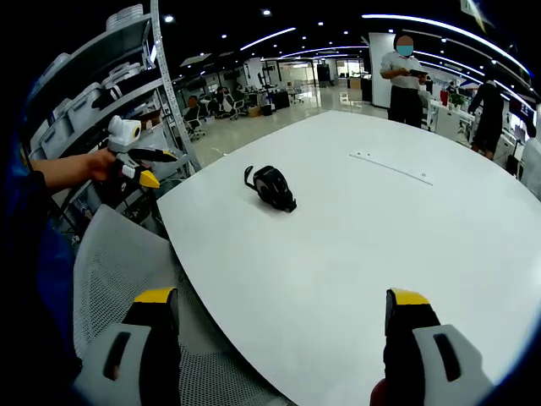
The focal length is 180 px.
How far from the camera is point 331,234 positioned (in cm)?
32.4

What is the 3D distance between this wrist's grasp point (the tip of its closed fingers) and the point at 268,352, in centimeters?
15.2

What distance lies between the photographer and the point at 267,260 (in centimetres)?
30.8

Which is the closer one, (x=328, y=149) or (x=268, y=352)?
(x=268, y=352)

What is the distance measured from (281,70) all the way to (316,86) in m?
1.362

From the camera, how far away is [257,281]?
0.920ft

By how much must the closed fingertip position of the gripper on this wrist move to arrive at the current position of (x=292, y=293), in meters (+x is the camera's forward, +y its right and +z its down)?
(0.129, 0.019, 0.070)

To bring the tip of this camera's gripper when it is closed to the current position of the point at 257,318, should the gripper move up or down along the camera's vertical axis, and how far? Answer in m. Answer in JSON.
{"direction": "down", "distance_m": 0.104}

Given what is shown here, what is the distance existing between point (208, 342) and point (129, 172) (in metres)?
0.348

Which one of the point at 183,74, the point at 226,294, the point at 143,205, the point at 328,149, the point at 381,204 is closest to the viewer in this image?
the point at 226,294

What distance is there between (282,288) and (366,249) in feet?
0.521

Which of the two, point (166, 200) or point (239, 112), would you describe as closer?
point (166, 200)

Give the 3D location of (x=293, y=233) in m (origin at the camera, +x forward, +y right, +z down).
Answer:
(0.345, 0.032, 0.049)

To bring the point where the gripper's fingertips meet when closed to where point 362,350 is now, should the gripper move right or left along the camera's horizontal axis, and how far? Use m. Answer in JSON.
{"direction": "right", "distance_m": 0.110}

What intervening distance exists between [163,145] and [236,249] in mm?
1184

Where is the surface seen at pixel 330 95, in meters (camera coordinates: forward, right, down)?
(4.913, 1.740, -3.713)

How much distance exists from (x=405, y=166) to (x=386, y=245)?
33.0 cm

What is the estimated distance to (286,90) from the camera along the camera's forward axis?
469.7 centimetres

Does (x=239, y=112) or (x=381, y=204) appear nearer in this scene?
(x=381, y=204)

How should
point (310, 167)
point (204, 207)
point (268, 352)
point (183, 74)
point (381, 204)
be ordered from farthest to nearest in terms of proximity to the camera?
point (183, 74), point (310, 167), point (204, 207), point (381, 204), point (268, 352)

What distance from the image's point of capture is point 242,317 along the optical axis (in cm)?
23.4

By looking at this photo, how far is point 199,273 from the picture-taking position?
30.7cm

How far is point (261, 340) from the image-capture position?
203mm

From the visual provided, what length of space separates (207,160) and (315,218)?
292.9cm

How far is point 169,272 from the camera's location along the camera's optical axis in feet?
1.024

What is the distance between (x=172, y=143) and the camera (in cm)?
135.0

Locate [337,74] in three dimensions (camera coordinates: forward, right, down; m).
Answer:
(4.914, 2.177, -4.792)
